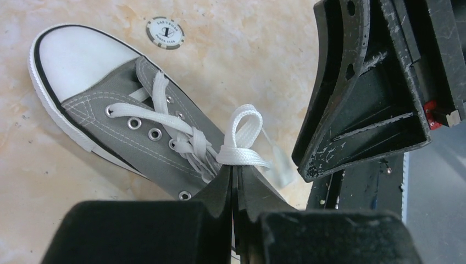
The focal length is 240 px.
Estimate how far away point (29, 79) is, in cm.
18.4
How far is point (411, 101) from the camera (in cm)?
13.1
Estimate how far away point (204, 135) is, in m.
0.188
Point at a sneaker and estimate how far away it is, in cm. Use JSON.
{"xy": [115, 103], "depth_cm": 16.3}
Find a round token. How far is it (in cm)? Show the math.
Pixel: (165, 33)
Edges: (150, 21), (180, 45)
Span in pixels = √((180 - 150)² + (45 - 21)²) = 38 px
Actual span ≈ 3.9 cm
Depth = focal length · actual span / span in pixels = 240 · 3.9 / 38 = 24.6 cm
